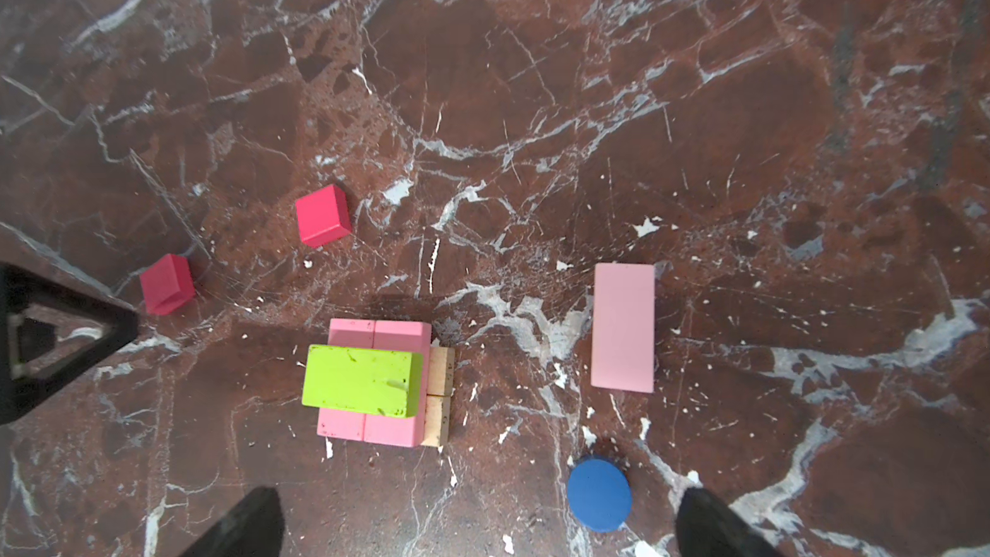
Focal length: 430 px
direction to move the blue disc to reach the red cube at pixel (168, 286), left or right: left
Relative to the gripped lime-green bar at pixel (365, 381), the gripper is on the right.
The side of the image the pink bar at pixel (622, 320) must move toward to reach the gripped lime-green bar at pixel (365, 381) is the left.
Along the image's vertical axis, the blue disc is displaced from the gripped lime-green bar at pixel (365, 381) in this direction: down.
Pushing the blue disc to the red cube at pixel (168, 286) moves it, in depth from the camera, farther
For the red cube at pixel (168, 286) versus the gripped lime-green bar at pixel (365, 381) in the camera frame, the vertical direction is up.
